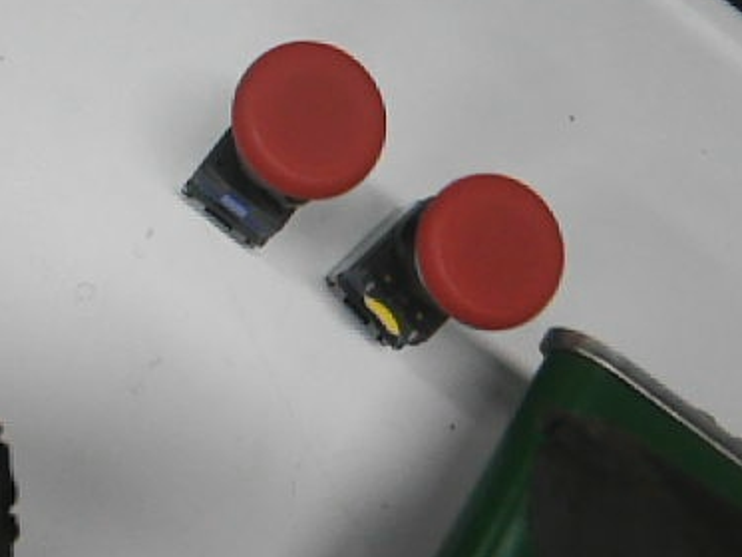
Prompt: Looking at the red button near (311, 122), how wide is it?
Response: 1.5 inches

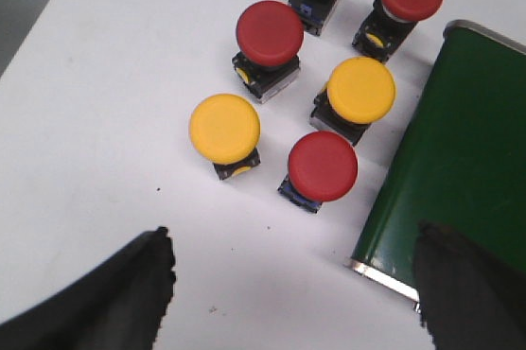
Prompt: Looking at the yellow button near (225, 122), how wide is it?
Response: 1.5 inches

